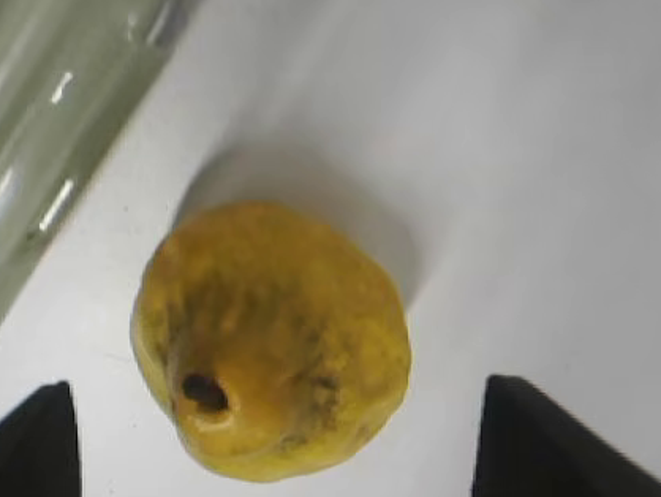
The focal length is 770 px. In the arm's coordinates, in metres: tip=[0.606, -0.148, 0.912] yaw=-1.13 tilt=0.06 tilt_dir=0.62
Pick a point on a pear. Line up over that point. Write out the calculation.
Pear: at (272, 339)
Spot straight below the gripper: (273, 279)
Gap right in the picture ≈ 0.000 m
Gap up in the picture ≈ -0.010 m
Picture right, in the arm's axes = (cos(yaw), sin(yaw)) = (cos(-1.13), sin(-1.13)) = (0.427, -0.904)
Picture up, in the arm's axes = (-sin(yaw), cos(yaw)) = (0.904, 0.427)
Move = gap right × picture right + gap up × picture up = 0.000 × (0.427, -0.904) + (-0.010) × (0.904, 0.427) = (-0.009, -0.004) m
Goal = tip + move = (0.606, -0.148) + (-0.009, -0.004) = (0.597, -0.152) m
Length of the move = √((-0.009)² + (-0.004)²) = 0.010 m
Lined up before the move (within 0.02 m)? 0.010 < 0.02, so yes
